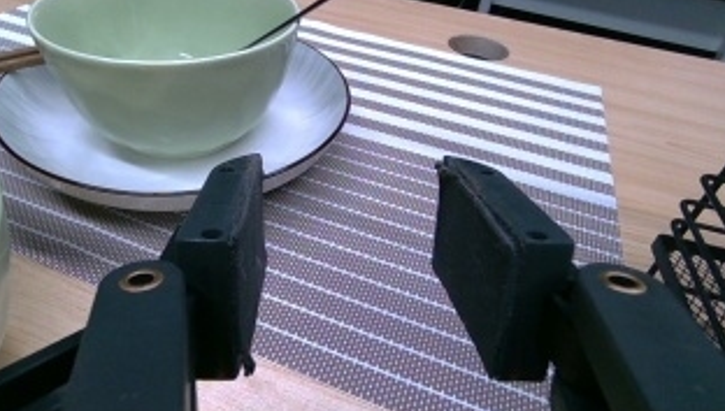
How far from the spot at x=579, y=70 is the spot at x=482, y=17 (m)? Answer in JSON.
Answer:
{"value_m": 0.115}
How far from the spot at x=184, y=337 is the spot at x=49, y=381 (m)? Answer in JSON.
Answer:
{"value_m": 0.022}
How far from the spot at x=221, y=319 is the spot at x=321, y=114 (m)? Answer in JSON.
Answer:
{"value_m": 0.209}
